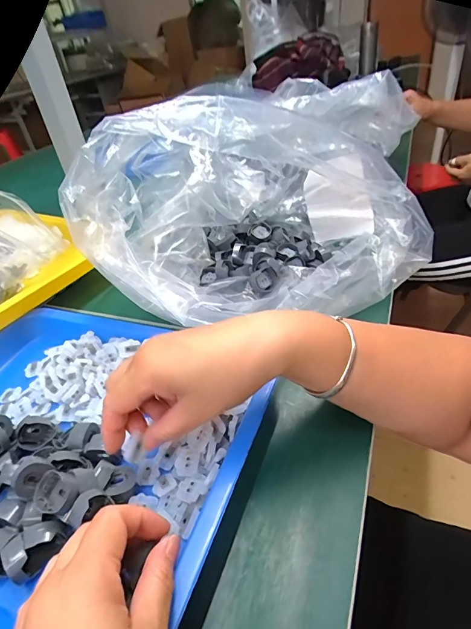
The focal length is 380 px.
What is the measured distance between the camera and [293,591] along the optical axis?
0.229 meters

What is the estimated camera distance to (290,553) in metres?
0.246

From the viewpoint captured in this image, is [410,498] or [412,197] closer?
[412,197]

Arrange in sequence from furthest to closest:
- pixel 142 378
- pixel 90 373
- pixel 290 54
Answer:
pixel 290 54, pixel 90 373, pixel 142 378

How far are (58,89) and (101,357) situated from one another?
356 mm

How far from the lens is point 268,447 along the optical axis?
31.3 cm

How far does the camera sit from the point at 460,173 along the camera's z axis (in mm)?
1122

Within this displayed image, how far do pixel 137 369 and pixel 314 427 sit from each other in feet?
0.537

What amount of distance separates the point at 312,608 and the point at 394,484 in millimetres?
417

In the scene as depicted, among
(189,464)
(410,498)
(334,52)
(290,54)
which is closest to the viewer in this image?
(189,464)

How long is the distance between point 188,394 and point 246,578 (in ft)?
0.393

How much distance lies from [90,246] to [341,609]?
328 millimetres

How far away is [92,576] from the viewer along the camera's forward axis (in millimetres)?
171

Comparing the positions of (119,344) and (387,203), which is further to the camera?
(387,203)

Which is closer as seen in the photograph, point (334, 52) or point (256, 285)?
point (256, 285)

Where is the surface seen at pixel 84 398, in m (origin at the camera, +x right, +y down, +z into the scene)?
(-0.143, 0.079, 0.358)

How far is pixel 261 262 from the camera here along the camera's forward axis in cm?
41.7

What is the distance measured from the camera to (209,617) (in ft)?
0.735

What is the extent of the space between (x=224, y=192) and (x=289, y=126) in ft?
0.349

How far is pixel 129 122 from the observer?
1.097 ft

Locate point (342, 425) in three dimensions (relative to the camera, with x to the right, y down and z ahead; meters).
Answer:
(0.089, 0.092, 0.314)

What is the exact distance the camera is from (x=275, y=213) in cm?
59.2

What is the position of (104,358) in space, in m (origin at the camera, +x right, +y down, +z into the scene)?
(-0.134, 0.045, 0.385)
